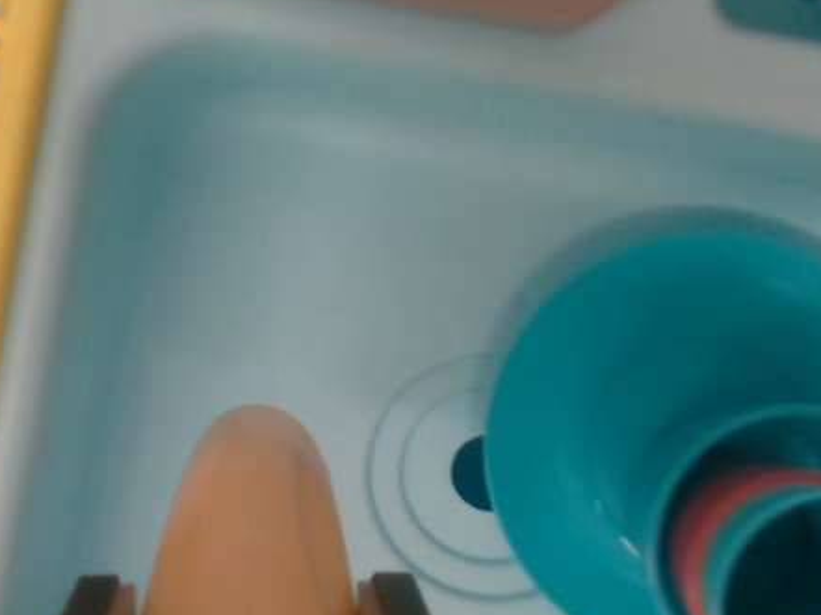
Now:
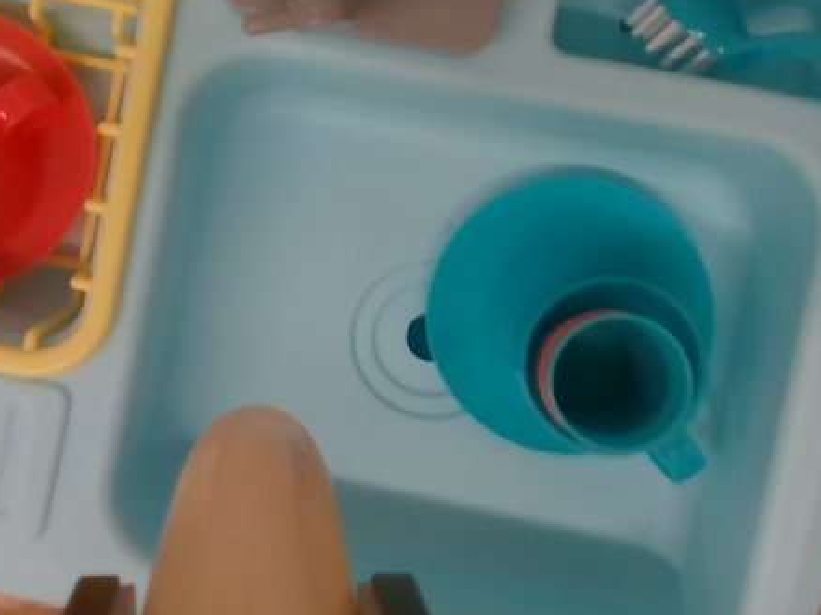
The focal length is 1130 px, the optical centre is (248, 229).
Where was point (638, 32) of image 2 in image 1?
out of view
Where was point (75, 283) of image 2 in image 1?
out of view
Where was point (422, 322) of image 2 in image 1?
[477, 450]
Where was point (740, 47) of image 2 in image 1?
out of view
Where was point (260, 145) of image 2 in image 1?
[229, 176]
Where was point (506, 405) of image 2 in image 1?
[613, 588]
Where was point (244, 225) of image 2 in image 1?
[204, 298]
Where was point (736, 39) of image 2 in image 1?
out of view
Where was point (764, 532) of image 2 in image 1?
out of view
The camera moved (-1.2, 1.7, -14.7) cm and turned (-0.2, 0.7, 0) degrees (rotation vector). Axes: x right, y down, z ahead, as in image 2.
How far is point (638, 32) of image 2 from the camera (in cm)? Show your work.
In image 1: out of view, so can't triangulate
Depth by eye ~ 37.3 cm
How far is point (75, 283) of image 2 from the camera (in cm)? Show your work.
In image 1: out of view, so can't triangulate
Depth by eye ~ 36.2 cm
